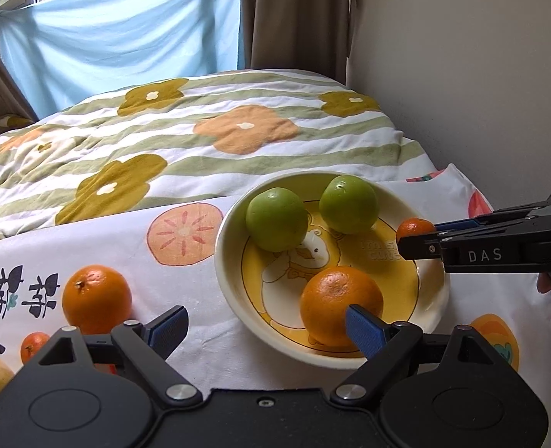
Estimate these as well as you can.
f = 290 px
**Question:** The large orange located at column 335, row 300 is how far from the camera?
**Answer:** ~7.0 inches

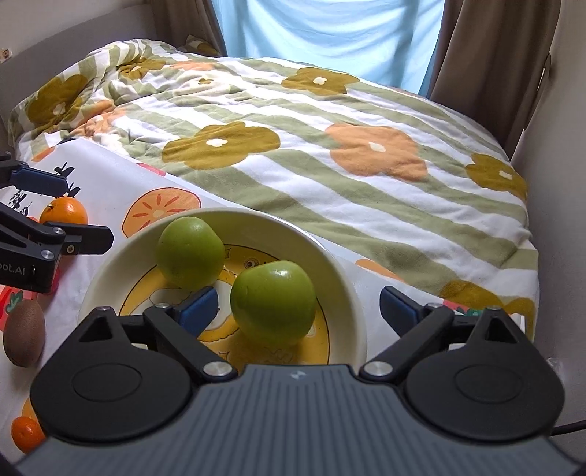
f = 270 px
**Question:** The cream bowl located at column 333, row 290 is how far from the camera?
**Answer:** ~7.3 inches

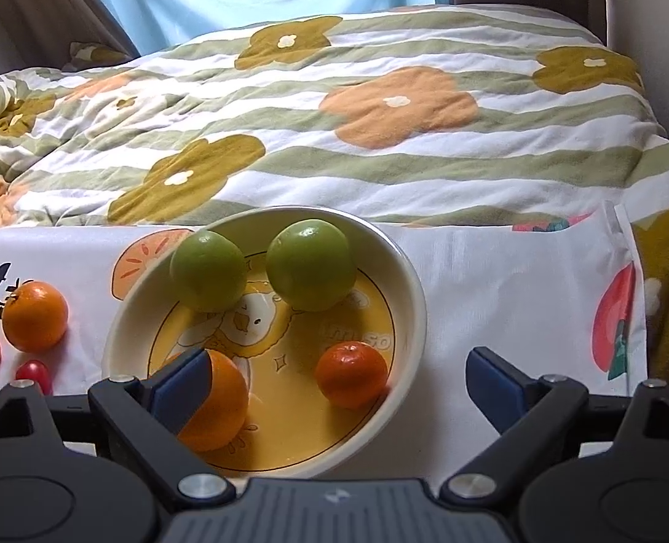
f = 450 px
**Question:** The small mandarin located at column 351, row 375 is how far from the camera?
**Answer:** ~8.9 inches

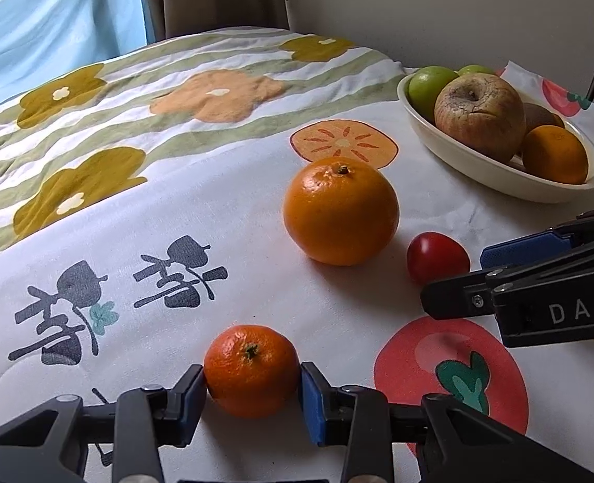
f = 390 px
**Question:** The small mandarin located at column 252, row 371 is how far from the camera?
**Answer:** ~5.1 inches

